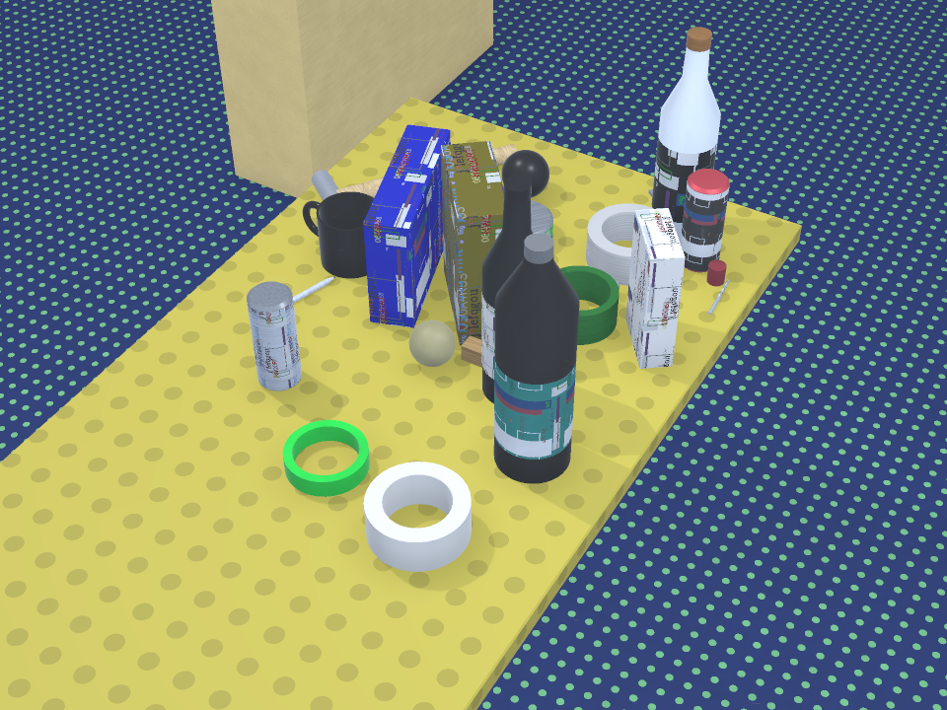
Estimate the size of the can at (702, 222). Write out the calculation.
Physical size ≈ 13.9 cm
Endpoints: (696, 271), (710, 169)
Apparent size = √((710 - 696)² + (271 - 169)²) = 103 px
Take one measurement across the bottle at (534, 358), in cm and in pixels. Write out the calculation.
Physical size ≈ 8.5 cm
Endpoints: (494, 357), (575, 359)
Apparent size = √((575 - 494)² + (359 - 357)²) = 81 px
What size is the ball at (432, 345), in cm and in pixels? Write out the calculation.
Physical size ≈ 5.4 cm
Endpoints: (432, 320), (432, 366)
Apparent size = 366 - 320 = 46 px
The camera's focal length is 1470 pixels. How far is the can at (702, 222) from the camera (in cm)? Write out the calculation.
Depth = focal length × physical size / apparent size = 1470 × 13.9 / 103 = 198.4 cm
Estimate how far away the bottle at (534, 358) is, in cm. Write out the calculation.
Depth = focal length × physical size / apparent size = 1470 × 8.5 / 81 = 154.3 cm
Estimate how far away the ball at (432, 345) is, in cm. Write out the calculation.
Depth = focal length × physical size / apparent size = 1470 × 5.4 / 46 = 172.6 cm
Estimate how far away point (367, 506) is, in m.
1.567
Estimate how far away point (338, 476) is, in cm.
163.1
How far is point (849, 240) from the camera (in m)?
2.977
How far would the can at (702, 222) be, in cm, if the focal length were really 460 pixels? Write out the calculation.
Depth = focal length × physical size / apparent size = 460 × 13.9 / 103 = 62.1 cm
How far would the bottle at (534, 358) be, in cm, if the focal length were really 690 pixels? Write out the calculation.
Depth = focal length × physical size / apparent size = 690 × 8.5 / 81 = 72.4 cm
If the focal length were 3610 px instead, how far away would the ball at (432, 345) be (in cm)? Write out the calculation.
Depth = focal length × physical size / apparent size = 3610 × 5.4 / 46 = 423.8 cm
